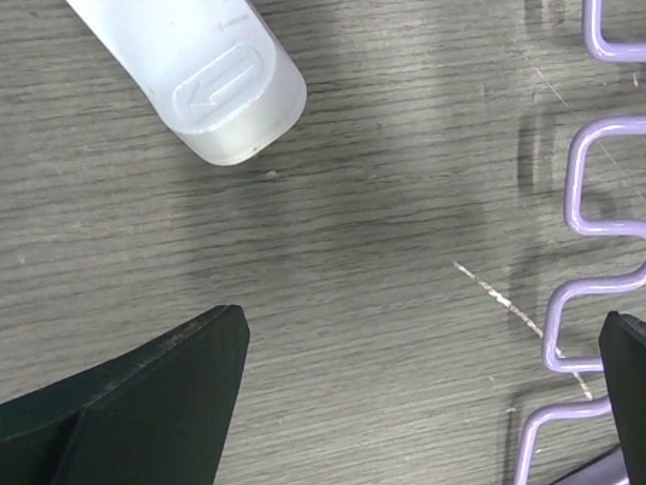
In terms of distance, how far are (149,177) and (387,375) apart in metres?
0.09

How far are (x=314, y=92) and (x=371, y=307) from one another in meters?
0.06

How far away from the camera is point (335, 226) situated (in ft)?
0.57

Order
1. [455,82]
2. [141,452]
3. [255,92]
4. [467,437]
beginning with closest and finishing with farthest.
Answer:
[141,452]
[255,92]
[455,82]
[467,437]

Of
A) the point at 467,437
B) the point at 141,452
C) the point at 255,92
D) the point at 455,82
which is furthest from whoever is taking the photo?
the point at 467,437

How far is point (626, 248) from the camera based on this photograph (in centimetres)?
18.2

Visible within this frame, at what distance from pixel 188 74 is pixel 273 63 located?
0.056ft

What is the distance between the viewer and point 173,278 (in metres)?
0.18

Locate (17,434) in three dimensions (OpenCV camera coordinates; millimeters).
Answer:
(-36, 23, 80)

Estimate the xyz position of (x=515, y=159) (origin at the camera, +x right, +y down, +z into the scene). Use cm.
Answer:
(5.5, -2.4, 16.9)

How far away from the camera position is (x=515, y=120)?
16.5 cm

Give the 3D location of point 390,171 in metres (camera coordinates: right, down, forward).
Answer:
(0.019, -0.019, 0.168)

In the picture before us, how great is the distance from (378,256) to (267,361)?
0.05 metres

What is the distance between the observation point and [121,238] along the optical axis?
171 mm

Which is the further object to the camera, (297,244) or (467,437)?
(467,437)

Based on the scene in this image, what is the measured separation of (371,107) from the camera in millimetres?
162

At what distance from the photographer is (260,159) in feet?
0.54

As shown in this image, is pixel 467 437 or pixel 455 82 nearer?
pixel 455 82

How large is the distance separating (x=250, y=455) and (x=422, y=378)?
59 millimetres

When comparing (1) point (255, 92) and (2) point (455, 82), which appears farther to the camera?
(2) point (455, 82)

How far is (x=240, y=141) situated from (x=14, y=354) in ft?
0.31

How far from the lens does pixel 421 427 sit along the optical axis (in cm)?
20.1

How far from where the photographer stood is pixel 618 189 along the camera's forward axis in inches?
6.87
